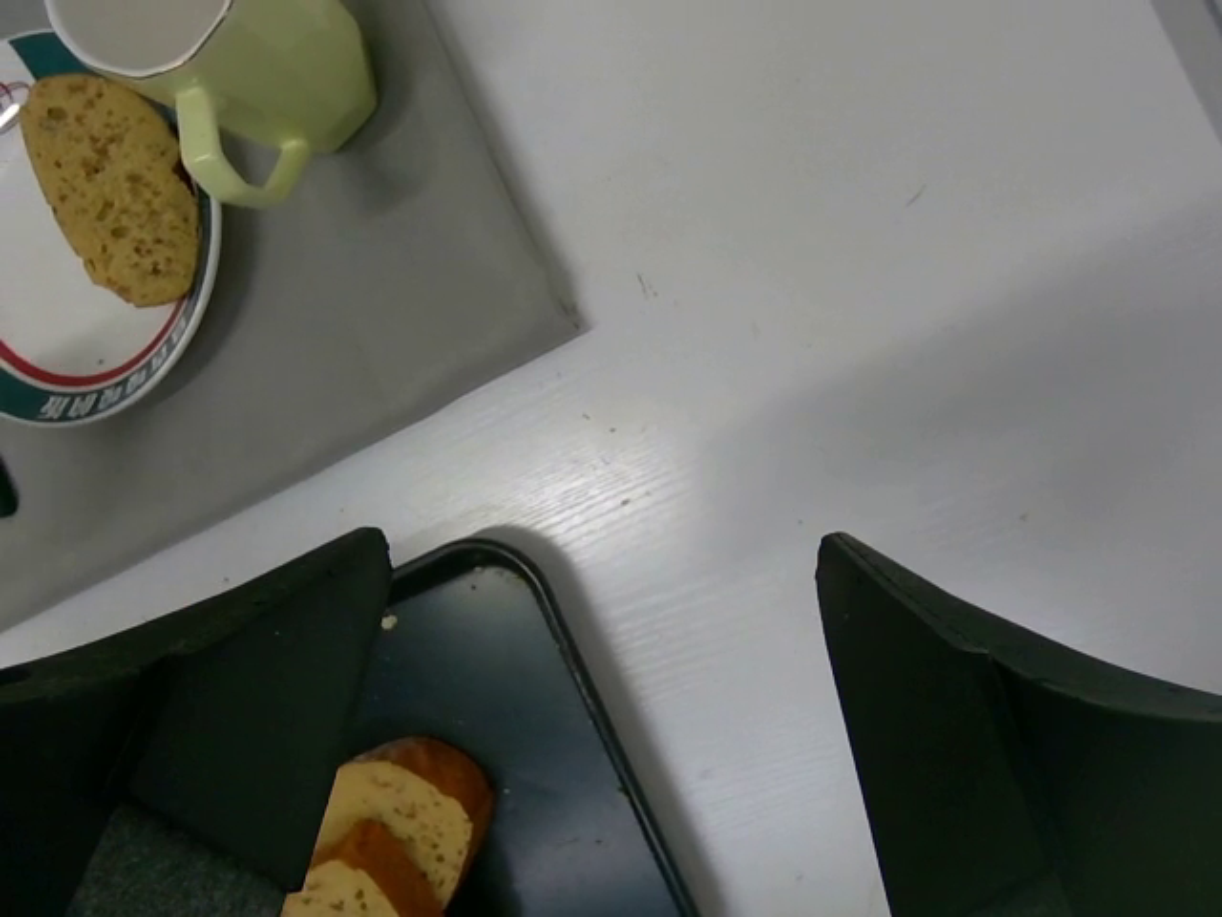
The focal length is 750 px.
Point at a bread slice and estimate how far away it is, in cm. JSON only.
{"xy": [100, 144], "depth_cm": 35.1}
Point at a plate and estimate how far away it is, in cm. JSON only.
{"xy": [83, 354], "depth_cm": 39.3}
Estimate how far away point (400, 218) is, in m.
0.359
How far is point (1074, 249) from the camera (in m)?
0.309
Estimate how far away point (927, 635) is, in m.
0.095
